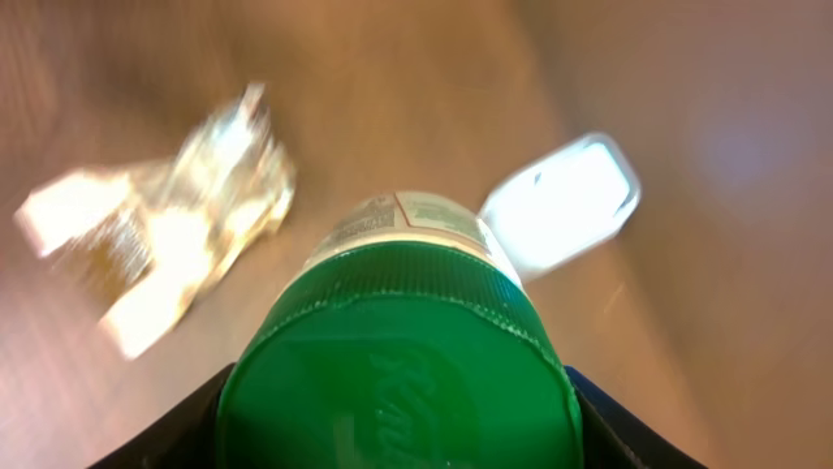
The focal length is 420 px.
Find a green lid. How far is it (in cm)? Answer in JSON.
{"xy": [397, 373], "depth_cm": 7.3}
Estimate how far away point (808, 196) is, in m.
0.327
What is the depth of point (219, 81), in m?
0.470
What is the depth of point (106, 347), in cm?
35.7
